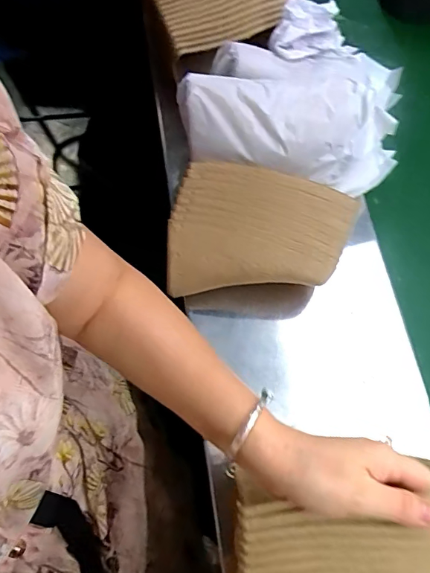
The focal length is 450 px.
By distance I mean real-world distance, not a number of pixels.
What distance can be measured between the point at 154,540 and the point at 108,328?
1.081ft

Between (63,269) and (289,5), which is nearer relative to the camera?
(63,269)

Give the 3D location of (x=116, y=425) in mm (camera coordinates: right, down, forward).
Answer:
(-119, 168, 549)

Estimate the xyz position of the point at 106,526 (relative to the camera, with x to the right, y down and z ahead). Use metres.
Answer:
(-0.125, 0.275, 0.521)

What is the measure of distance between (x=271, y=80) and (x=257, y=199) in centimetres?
13.6

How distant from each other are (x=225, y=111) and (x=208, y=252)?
0.450ft

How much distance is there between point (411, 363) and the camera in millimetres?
494

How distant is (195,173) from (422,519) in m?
0.334

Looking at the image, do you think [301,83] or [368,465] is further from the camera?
[301,83]

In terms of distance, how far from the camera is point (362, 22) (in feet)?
2.335

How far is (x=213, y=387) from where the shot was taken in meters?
0.338

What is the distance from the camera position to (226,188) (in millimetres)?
436

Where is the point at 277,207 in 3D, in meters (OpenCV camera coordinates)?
(0.059, -0.075, 0.431)

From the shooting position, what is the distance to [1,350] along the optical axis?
0.276 m

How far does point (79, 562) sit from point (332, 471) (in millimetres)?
387

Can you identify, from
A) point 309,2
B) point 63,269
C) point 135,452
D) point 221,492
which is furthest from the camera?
point 135,452

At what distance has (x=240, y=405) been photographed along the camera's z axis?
33.0 centimetres

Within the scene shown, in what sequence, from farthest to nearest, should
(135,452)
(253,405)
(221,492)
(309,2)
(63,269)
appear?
(135,452) > (309,2) > (221,492) > (253,405) > (63,269)

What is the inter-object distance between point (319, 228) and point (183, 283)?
0.147 m

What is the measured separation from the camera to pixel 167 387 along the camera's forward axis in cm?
36.1

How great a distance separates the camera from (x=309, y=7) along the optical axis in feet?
1.597

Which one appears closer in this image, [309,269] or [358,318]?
[309,269]

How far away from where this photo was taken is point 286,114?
0.444 meters
